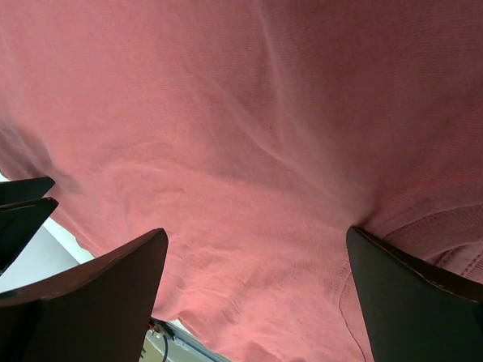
Are my fingertips within 0.03 m of the cloth at [254, 129]? (Y/N)
=> N
